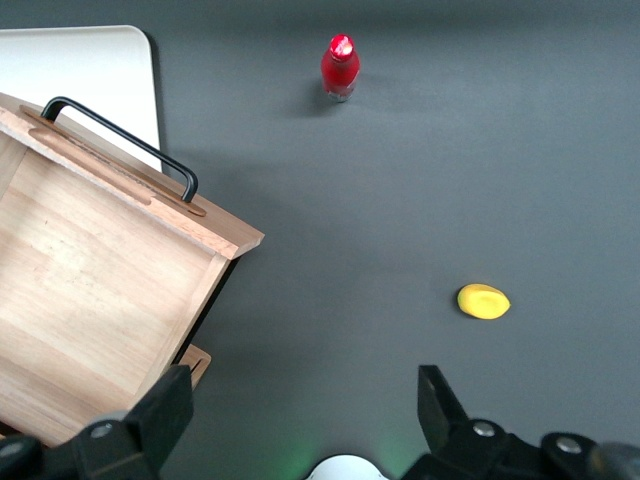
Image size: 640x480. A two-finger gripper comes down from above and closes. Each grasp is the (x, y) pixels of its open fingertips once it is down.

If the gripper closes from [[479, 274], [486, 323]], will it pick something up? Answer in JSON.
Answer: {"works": true}

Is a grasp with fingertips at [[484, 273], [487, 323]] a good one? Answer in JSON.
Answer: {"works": true}

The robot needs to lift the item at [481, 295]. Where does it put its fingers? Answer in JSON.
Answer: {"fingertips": [[480, 319], [481, 279]]}

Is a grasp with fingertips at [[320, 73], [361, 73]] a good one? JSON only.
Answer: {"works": false, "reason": "slips"}

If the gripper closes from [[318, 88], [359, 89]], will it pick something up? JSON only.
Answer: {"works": false, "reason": "misses"}

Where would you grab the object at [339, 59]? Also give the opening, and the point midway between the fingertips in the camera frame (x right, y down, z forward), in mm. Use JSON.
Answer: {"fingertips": [[321, 56], [362, 60]], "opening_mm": 50, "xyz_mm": [21, -221, 467]}

